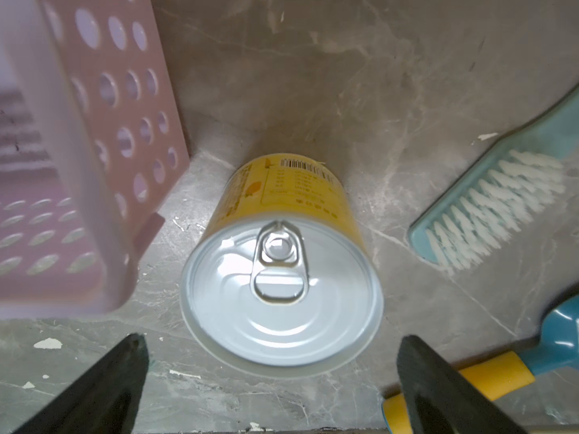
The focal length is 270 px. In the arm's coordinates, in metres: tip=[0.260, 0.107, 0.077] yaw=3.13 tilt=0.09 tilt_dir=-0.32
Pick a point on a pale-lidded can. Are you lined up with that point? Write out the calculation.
Pale-lidded can: at (281, 301)
Spot straight below the gripper: (270, 316)
Error right in the image ≈ 0.004 m
Error up in the image ≈ 0.008 m
Image right, in the arm's axes = (cos(yaw), sin(yaw)) = (cos(3.13), sin(3.13)) = (-1.000, 0.012)
Image up, in the arm's axes = (-sin(yaw), cos(yaw)) = (-0.012, -1.000)
Move = error right × image right + error up × image up = 0.004 × (-1.000, 0.012) + 0.008 × (-0.012, -1.000) = (-0.004, -0.008) m
Goal = tip + move = (0.260, 0.107) + (-0.004, -0.008) = (0.256, 0.099) m
Length of the move = √((-0.004)² + (-0.008)²) = 0.009 m
Lined up (within 0.02 m)? 0.009 < 0.02, so yes
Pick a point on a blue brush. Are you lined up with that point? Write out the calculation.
Blue brush: at (508, 186)
Spot straight below the gripper: (270, 316)
Error right in the image ≈ 0.110 m
Error up in the image ≈ 0.036 m
Image right, in the arm's axes = (cos(yaw), sin(yaw)) = (cos(3.13), sin(3.13)) = (-1.000, 0.012)
Image up, in the arm's axes = (-sin(yaw), cos(yaw)) = (-0.012, -1.000)
Move = error right × image right + error up × image up = 0.110 × (-1.000, 0.012) + 0.036 × (-0.012, -1.000) = (-0.110, -0.035) m
Goal = tip + move = (0.260, 0.107) + (-0.110, -0.035) = (0.150, 0.072) m
Length of the move = √((-0.110)² + (-0.035)²) = 0.115 m
Lined up (within 0.02 m)? 0.115 ≥ 0.02, so no
